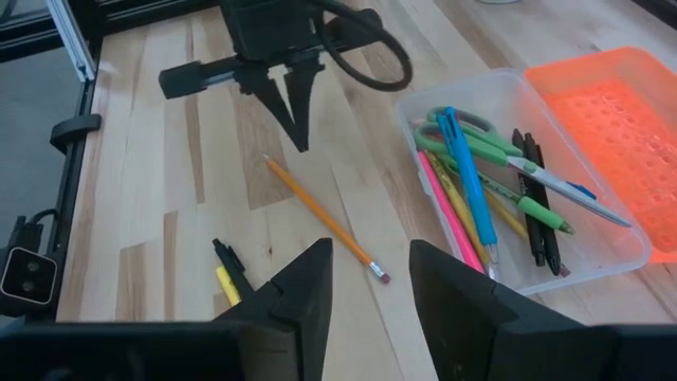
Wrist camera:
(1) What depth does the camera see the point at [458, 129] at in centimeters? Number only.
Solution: 30.8
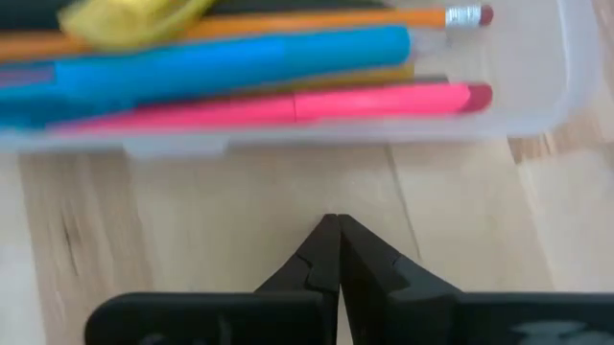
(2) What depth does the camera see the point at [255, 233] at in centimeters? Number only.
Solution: 11.4
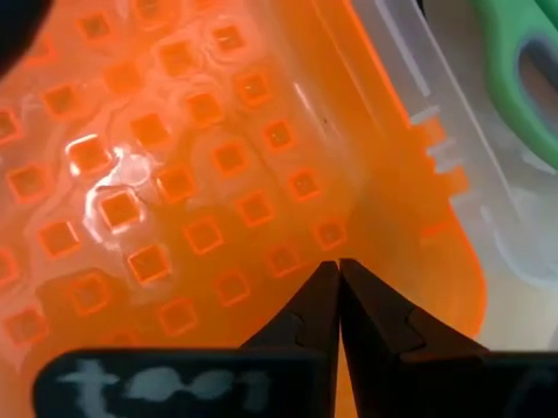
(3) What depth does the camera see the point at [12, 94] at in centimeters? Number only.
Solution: 11.0
